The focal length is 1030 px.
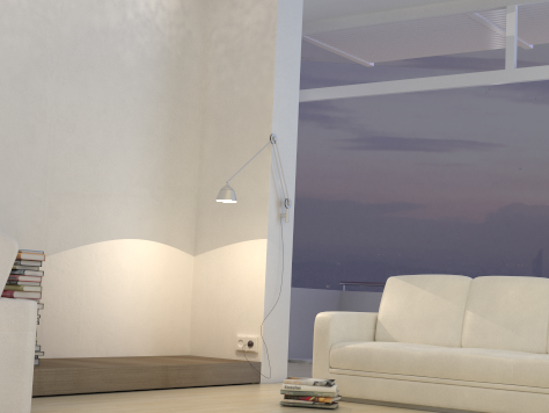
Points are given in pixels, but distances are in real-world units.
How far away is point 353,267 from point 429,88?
185 inches

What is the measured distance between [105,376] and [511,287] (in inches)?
105

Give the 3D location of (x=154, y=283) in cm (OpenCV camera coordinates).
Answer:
(-92, 59, 782)

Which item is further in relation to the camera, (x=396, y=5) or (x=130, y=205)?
(x=396, y=5)

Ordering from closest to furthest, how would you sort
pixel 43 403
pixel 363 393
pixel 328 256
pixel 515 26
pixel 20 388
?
pixel 20 388 < pixel 43 403 < pixel 363 393 < pixel 515 26 < pixel 328 256

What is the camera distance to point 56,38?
7.02 metres

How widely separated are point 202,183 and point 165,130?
57 cm

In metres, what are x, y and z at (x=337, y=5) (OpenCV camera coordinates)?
(0.63, -2.01, 10.25)

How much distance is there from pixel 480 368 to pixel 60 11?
367 cm

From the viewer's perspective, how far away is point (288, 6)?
8.11m

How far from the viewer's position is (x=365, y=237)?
1434cm

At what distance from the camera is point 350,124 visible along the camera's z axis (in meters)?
14.5

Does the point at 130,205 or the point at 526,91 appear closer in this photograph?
the point at 130,205

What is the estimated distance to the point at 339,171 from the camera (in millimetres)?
14385

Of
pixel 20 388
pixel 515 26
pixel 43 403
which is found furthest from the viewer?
pixel 515 26

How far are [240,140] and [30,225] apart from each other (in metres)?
1.95

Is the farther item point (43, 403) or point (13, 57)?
point (13, 57)

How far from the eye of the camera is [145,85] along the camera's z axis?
776 cm

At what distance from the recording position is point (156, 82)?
7.87 metres

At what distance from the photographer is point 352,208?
1436 centimetres

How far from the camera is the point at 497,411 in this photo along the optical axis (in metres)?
6.05

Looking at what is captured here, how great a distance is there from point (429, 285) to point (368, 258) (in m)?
7.22

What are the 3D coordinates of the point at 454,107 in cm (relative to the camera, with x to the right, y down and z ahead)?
(255, -141, 1461)
